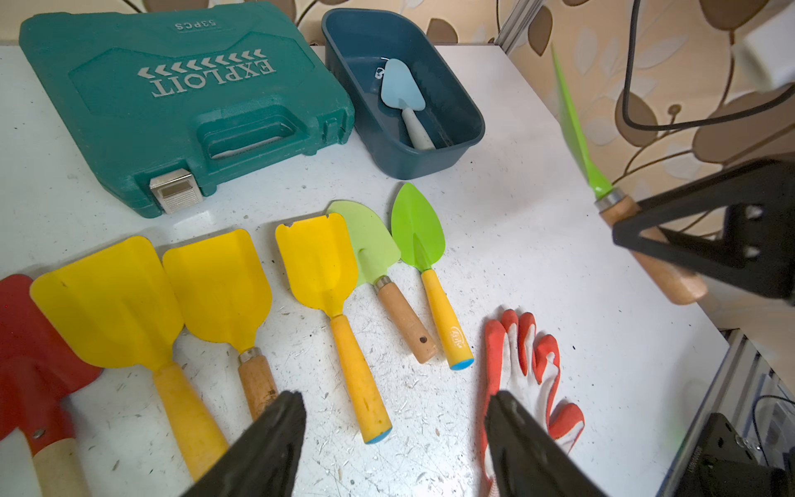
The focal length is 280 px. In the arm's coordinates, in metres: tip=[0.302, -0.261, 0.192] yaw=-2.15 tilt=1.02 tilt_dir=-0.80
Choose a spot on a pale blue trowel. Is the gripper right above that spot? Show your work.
Pale blue trowel: pixel (401, 95)
Going straight down, the gripper lands at: (326, 411)
Offset right in the image: about 0.066 m
Offset up in the image: about 0.409 m
Image right, in the arm's axes = (cos(yaw), sin(yaw)) = (cos(-2.15), sin(-2.15)) = (-0.547, -0.837)
Image up, in the arm's axes = (-sin(yaw), cos(yaw)) = (0.837, -0.547)
Move = offset right * image right + offset up * image up = 0.066 * (-0.547, -0.837) + 0.409 * (0.837, -0.547) = (0.306, -0.279) m
Goal = tip + move = (0.302, -0.261) + (0.306, -0.279) = (0.608, -0.540) m
Length of the move = sqrt(0.306^2 + (-0.279)^2) = 0.414 m
Lined up (within 0.02 m)? 0.414 >= 0.02, so no
